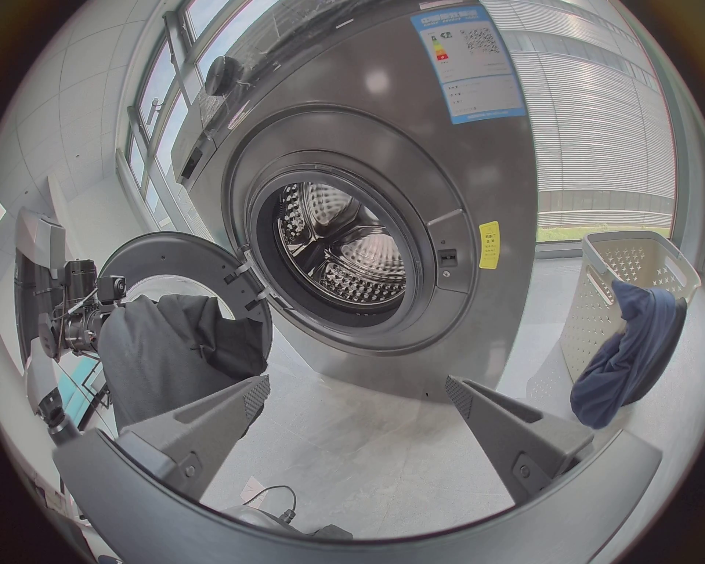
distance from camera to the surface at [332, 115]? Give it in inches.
6.1
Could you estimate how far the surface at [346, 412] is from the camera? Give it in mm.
529
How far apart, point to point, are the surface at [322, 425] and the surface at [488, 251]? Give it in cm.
64.0
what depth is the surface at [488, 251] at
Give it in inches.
6.8
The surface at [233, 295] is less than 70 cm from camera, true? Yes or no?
yes
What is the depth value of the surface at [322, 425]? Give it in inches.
20.2
